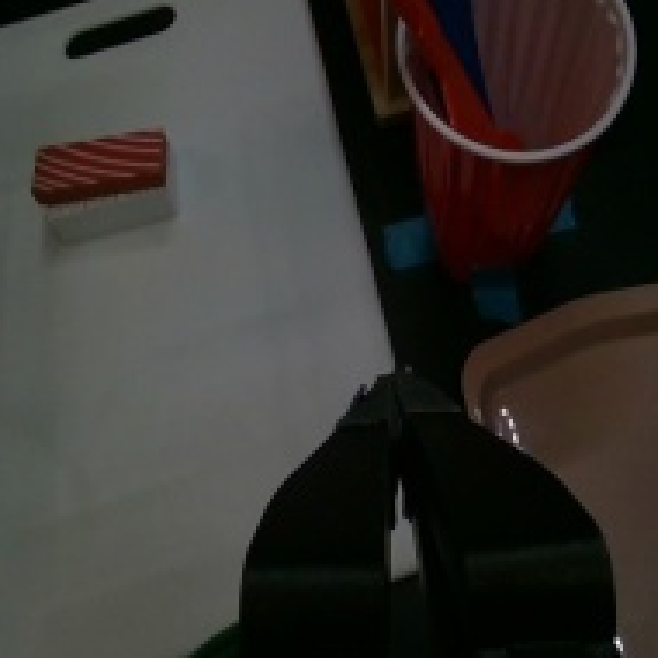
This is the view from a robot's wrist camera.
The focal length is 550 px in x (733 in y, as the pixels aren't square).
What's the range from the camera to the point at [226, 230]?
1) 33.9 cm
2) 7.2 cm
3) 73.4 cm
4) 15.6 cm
1
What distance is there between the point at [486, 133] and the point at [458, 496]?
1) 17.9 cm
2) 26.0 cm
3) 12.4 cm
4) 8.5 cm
1
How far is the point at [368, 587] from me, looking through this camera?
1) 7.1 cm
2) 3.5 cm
1
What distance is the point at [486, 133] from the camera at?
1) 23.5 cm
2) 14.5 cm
1
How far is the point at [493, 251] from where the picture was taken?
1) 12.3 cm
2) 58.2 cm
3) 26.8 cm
3
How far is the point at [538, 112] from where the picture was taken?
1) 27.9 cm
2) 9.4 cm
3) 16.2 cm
1
